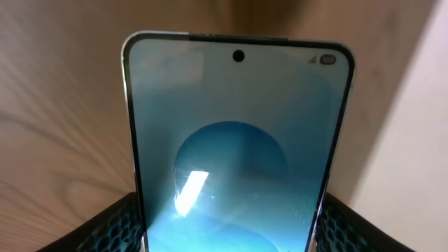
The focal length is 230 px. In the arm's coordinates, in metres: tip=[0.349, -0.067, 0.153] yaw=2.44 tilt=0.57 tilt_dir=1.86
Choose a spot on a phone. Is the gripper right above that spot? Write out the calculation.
Phone: pixel (238, 140)
Spot straight below the gripper: (223, 206)
Offset right in the image ≈ 0.008 m
Offset up in the image ≈ 0.033 m
Image right, in the arm's axes = (cos(yaw), sin(yaw)) = (cos(2.44), sin(2.44)) = (-0.764, 0.645)
Image up, in the arm's axes = (-sin(yaw), cos(yaw)) = (-0.645, -0.764)
Move = offset right · image right + offset up · image up = 0.008 · (-0.764, 0.645) + 0.033 · (-0.645, -0.764) = (-0.027, -0.020) m
Goal = tip + move = (0.349, -0.067) + (-0.027, -0.020) = (0.322, -0.087) m
Length of the move = √((-0.027)² + (-0.020)²) = 0.034 m
Lined up (within 0.02 m)? 0.034 ≥ 0.02, so no
